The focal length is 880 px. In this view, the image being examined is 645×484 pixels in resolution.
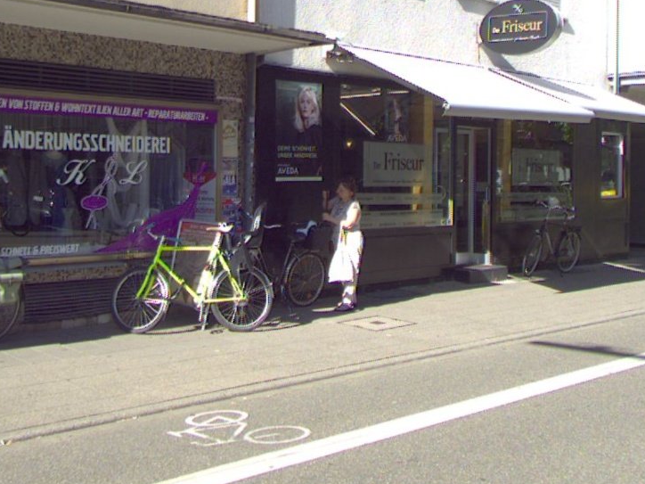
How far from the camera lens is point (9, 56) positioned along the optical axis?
26.1 ft

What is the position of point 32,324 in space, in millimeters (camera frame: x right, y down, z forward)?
(-2813, 779, 8360)

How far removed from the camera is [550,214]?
14790mm

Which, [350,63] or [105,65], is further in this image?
[350,63]

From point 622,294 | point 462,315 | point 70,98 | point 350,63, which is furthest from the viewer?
point 622,294

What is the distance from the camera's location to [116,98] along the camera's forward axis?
8.79m

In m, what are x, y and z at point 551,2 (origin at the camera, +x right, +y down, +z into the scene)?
(3.84, -3.94, 15.53)

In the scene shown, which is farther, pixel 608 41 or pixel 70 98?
pixel 608 41

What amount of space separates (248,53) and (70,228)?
287 cm

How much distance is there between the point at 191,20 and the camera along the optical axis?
8.38 metres

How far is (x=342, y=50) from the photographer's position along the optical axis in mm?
11466

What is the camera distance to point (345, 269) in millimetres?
10581

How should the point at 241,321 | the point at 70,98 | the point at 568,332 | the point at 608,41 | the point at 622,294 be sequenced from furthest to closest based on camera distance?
1. the point at 608,41
2. the point at 622,294
3. the point at 568,332
4. the point at 241,321
5. the point at 70,98

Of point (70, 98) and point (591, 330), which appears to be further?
point (591, 330)

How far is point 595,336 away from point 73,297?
5340 millimetres

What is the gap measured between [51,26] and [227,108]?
2.47m

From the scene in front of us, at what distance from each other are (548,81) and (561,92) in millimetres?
535

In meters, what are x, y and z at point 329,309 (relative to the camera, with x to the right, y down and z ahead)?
(0.05, 0.75, 10.45)

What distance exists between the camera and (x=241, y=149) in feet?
34.1

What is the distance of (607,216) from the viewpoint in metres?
17.1

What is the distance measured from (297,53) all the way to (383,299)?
10.3ft

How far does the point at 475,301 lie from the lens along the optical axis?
11612 mm

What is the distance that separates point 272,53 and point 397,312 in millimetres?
3303
